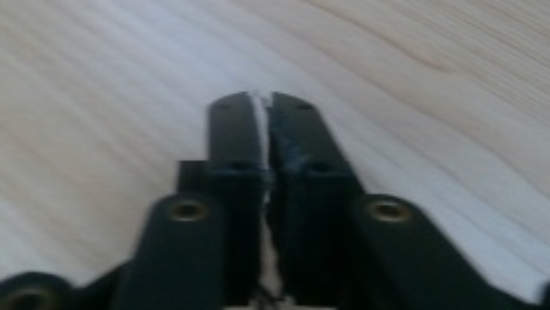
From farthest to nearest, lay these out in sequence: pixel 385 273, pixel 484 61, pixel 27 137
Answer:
pixel 484 61 > pixel 27 137 > pixel 385 273

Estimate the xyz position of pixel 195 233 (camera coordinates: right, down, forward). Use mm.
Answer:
(-11, 11, 68)

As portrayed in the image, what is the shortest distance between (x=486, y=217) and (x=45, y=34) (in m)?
0.14

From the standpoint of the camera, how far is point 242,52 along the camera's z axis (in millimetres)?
146

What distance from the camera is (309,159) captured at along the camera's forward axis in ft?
0.27

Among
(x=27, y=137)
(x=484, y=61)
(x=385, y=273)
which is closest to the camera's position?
(x=385, y=273)

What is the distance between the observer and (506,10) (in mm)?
162

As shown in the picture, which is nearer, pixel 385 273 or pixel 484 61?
pixel 385 273

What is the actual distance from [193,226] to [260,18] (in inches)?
3.85

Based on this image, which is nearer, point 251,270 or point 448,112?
point 251,270

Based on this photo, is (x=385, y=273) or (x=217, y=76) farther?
(x=217, y=76)

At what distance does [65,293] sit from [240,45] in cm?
10.3

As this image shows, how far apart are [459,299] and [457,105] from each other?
3.90 inches

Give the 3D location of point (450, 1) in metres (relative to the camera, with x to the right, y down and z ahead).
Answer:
(0.056, -0.050, 0.161)

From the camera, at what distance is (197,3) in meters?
0.15

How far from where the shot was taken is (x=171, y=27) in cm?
14.6

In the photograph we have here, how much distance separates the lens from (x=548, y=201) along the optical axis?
0.466 feet

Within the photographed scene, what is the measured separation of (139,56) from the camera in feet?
0.46

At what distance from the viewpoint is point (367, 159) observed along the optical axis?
0.14 metres

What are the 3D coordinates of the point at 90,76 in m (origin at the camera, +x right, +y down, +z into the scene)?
(-0.055, -0.023, 0.137)

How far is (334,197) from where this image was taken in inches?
3.14

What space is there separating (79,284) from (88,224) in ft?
0.05

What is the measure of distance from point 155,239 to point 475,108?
0.374 feet
